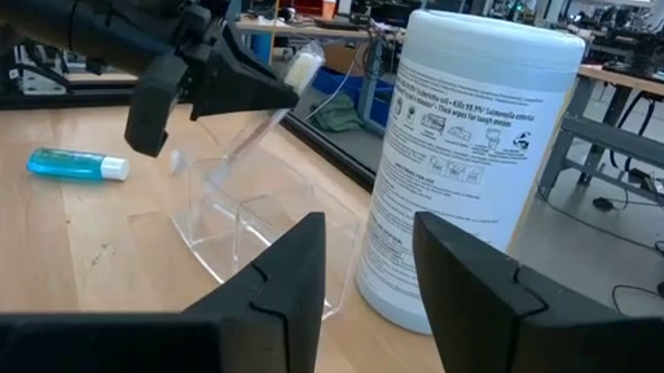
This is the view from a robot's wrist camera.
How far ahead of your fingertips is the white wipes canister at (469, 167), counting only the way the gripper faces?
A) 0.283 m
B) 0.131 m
B) 0.131 m
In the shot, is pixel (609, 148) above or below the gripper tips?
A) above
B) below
A) above
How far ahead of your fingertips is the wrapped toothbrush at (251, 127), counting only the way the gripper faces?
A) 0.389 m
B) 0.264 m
B) 0.264 m
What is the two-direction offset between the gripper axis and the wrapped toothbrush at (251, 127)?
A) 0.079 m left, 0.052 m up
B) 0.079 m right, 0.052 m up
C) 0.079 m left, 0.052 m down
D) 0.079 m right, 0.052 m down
C) 0.079 m left, 0.052 m down
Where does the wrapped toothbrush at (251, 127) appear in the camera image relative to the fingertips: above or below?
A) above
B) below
A) above
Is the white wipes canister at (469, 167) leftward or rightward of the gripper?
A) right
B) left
A) right
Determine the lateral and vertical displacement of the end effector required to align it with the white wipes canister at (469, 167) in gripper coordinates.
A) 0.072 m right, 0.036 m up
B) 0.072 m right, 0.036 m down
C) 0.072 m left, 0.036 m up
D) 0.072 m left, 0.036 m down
B) 0.072 m right, 0.036 m down
